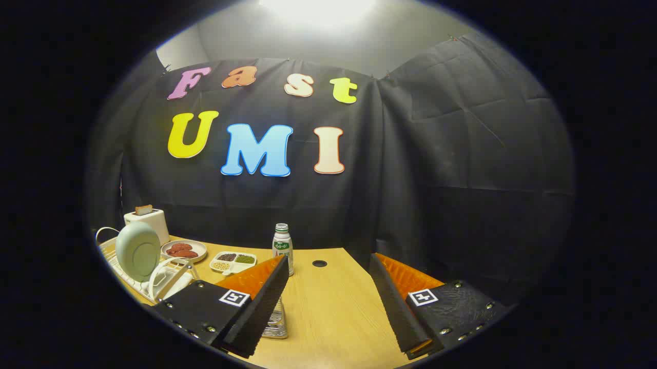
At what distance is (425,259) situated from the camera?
62.5 cm

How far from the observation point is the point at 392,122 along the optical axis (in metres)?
0.91

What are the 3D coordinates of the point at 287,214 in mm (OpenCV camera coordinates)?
(-224, 131, 798)

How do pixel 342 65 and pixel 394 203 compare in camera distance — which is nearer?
pixel 394 203

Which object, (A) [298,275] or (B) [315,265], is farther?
(B) [315,265]

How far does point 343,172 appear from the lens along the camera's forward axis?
0.92m

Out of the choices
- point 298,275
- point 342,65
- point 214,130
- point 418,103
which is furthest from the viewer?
point 342,65

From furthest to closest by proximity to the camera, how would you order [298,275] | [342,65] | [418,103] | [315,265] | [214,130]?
[342,65] → [418,103] → [214,130] → [315,265] → [298,275]

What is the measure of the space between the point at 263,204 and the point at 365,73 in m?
1.35

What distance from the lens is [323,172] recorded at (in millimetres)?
879

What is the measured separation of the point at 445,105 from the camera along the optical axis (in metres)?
0.59

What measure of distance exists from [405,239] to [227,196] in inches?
34.88

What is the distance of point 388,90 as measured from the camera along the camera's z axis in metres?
0.94

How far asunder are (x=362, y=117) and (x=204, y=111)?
975 millimetres

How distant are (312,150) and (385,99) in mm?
686

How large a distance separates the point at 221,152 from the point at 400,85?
3.857 feet

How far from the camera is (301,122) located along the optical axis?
2.783 feet

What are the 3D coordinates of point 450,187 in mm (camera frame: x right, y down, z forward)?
(493, -19, 581)

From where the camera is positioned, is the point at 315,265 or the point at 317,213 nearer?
the point at 315,265

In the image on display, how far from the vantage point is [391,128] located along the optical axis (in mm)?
899

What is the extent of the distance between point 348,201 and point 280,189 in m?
0.37

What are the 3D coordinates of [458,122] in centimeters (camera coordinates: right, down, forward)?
(57.5, -36.0, 54.6)

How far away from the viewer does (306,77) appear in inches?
34.00
